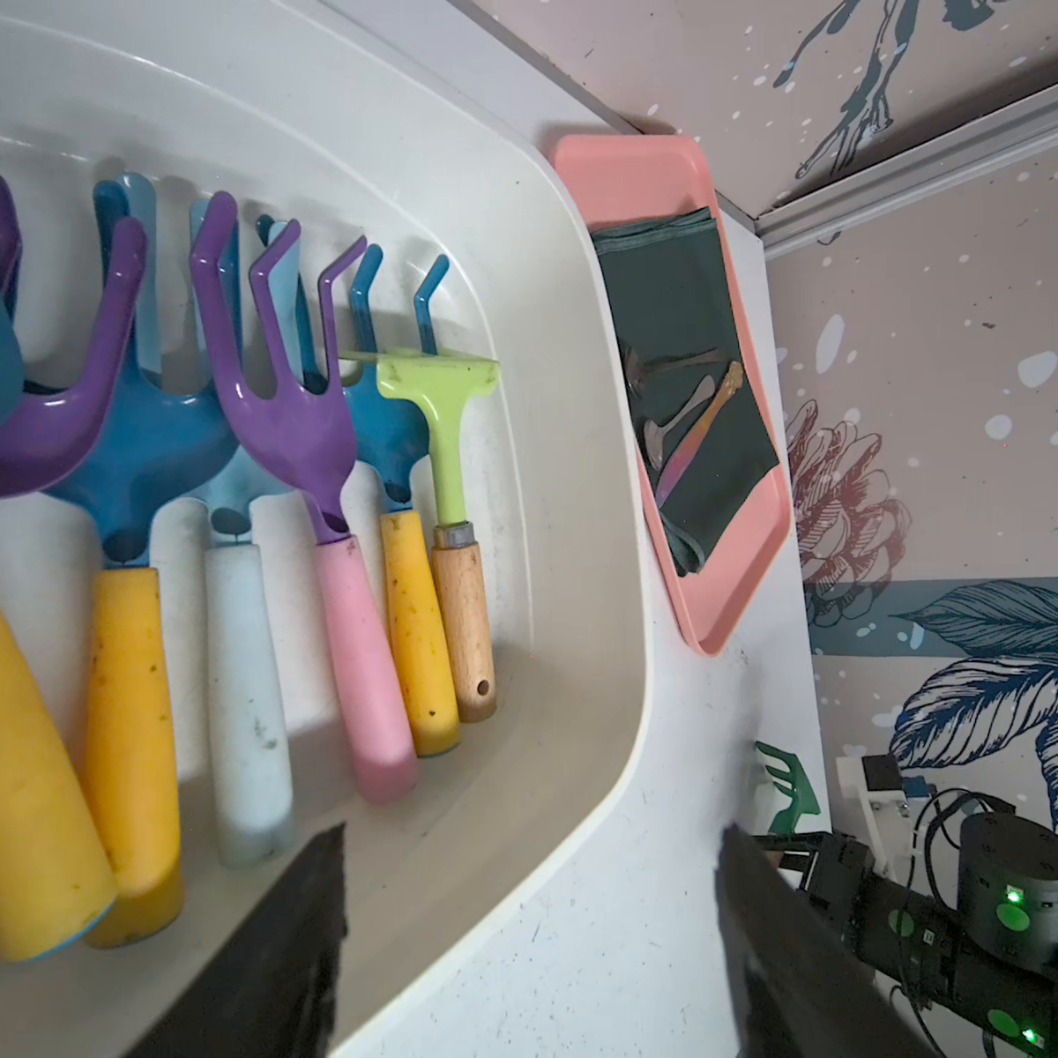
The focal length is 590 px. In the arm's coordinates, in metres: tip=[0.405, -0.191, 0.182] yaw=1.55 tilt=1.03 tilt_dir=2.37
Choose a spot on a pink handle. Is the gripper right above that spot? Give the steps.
Pink handle: at (368, 685)
Going straight down, the gripper lands at: (169, 746)
Offset right in the image ~ 0.060 m
Offset up in the image ~ 0.017 m
Image right, in the arm's axes = (cos(yaw), sin(yaw)) = (cos(1.55), sin(1.55)) = (0.021, 1.000)
Image up, in the arm's axes = (-sin(yaw), cos(yaw)) = (-1.000, 0.021)
Move = offset right * image right + offset up * image up = 0.060 * (0.021, 1.000) + 0.017 * (-1.000, 0.021) = (-0.016, 0.060) m
New position = tip + move = (0.405, -0.191) + (-0.016, 0.060) = (0.389, -0.131) m
Distance to move = sqrt((-0.016)**2 + 0.060**2) = 0.062 m
Lined up (within 0.02 m)? 0.062 >= 0.02, so no
